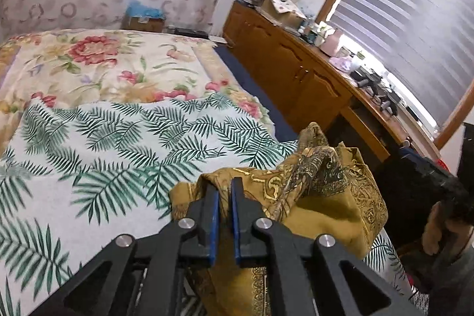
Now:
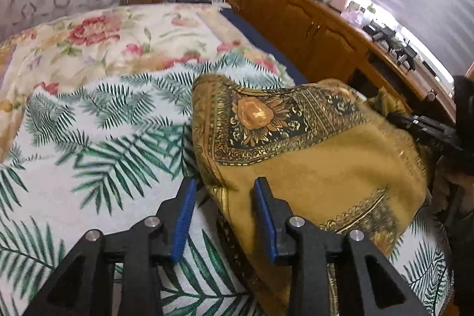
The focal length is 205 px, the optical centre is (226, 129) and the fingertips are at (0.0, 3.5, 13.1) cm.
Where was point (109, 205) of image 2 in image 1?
[98, 218]
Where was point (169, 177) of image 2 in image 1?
[145, 203]
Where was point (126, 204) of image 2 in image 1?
[112, 219]
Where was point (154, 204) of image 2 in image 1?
[132, 222]
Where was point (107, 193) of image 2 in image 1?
[98, 209]
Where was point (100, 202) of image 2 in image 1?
[92, 215]
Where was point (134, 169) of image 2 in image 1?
[119, 193]
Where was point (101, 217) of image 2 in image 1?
[91, 226]
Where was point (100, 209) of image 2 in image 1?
[91, 220]
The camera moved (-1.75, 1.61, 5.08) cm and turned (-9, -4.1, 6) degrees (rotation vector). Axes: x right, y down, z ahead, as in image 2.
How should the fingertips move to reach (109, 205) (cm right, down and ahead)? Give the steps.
In image 1: (98, 218)
Lens distortion: too large to triangulate
Depth by eye: about 11.8 cm
Right of the camera: about -8.1 cm
Down from the camera: about 5.3 cm
Offset = (right, down, depth) - fingertips = (-8.1, 5.3, 11.8) - (0.0, 3.5, 13.1) = (-8.1, 1.8, -1.3) cm
If I closed now, would that point be between the fingertips? no
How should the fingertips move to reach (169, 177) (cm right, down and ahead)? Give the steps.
In image 1: (145, 203)
Lens distortion: too large to triangulate
Depth by eye: about 14.5 cm
Right of the camera: about -4.2 cm
Down from the camera: about 3.5 cm
Offset = (right, down, depth) - fingertips = (-4.2, 3.5, 14.5) - (0.0, 3.5, 13.1) = (-4.2, 0.0, 1.4) cm
If I closed now, would that point be between the fingertips? maybe
